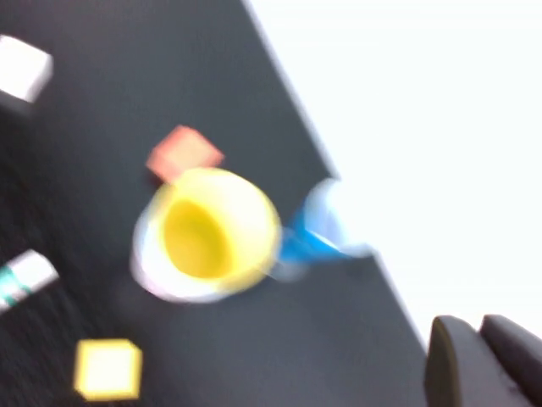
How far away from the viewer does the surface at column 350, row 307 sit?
53 centimetres
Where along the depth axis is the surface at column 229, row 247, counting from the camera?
40 centimetres
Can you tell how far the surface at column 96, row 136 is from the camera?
47 centimetres
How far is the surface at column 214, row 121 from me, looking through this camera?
52 centimetres
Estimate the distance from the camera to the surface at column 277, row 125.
56 centimetres
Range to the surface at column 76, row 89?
47 centimetres
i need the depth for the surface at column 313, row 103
58 centimetres
